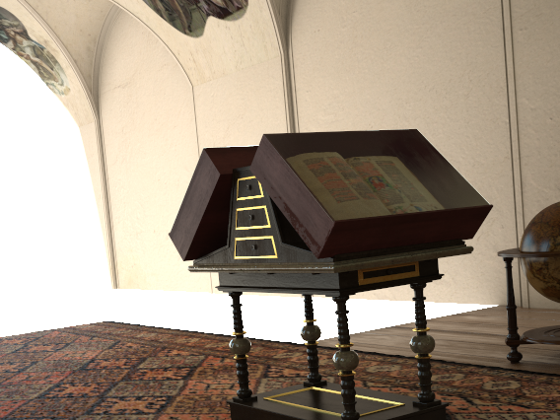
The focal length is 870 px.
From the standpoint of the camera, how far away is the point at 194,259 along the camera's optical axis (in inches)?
242

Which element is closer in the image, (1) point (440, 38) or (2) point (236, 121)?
(1) point (440, 38)

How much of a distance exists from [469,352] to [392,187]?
3736 millimetres

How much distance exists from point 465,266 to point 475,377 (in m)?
5.33

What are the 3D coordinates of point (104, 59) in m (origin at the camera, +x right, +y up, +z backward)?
(-4.23, 3.59, -21.21)

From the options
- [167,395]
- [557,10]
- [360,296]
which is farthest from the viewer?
[360,296]

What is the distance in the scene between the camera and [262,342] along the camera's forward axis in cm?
1006

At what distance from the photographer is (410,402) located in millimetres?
5633

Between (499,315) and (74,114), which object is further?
(74,114)

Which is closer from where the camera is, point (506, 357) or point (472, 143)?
point (506, 357)

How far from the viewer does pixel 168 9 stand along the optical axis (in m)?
16.9

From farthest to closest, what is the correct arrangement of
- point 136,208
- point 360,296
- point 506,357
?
point 136,208
point 360,296
point 506,357

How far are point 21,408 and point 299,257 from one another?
350cm

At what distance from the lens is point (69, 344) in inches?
448

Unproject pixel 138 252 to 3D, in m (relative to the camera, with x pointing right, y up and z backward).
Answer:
(-3.35, -1.01, -20.55)

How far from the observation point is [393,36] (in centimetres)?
1320

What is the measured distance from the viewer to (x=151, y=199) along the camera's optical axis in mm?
19801

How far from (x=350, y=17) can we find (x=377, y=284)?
938 cm

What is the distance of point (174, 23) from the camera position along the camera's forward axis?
56.0ft

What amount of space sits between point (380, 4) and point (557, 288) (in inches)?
279

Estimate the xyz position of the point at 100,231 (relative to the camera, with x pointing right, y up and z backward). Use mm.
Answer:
(-4564, -533, -22009)

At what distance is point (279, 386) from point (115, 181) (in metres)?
14.6

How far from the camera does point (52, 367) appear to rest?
9.52m
